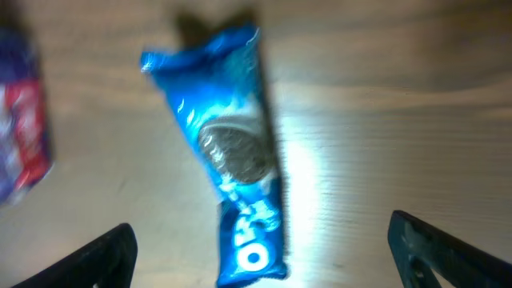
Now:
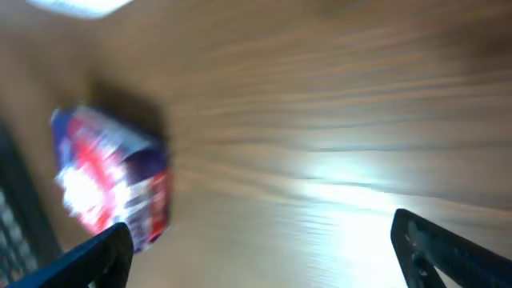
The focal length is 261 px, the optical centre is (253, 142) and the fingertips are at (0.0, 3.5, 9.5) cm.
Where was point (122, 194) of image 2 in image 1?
out of view
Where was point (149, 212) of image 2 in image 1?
[12, 143]
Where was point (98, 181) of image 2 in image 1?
out of view
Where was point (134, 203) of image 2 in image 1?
out of view
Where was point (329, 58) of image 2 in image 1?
out of view
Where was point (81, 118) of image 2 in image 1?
out of view
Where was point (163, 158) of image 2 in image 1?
[27, 61]
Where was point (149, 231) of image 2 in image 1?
[17, 171]
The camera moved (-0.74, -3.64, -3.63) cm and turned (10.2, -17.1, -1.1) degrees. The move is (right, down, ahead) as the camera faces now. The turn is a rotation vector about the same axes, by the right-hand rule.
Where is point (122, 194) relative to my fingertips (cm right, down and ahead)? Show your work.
Same point in image 1: out of view, so can't triangulate
Depth ≈ 23.0 cm
Right of the camera ≈ -11.7 cm
Down from the camera ≈ 4.5 cm
From the fingertips = (right, down, depth) - fingertips = (-11.7, 4.5, 23.0) - (0.0, 3.5, 9.5) = (-11.7, 1.0, 13.5) cm
Is that point where the fingertips would close? no
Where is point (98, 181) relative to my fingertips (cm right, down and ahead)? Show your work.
Same point in image 1: out of view, so can't triangulate
Depth ≈ 23.9 cm
Right of the camera ≈ -14.4 cm
Down from the camera ≈ 3.5 cm
From the fingertips = (right, down, depth) - fingertips = (-14.4, 3.5, 23.9) - (0.0, 3.5, 9.5) = (-14.4, 0.0, 14.4) cm
Is that point where the fingertips would close? no
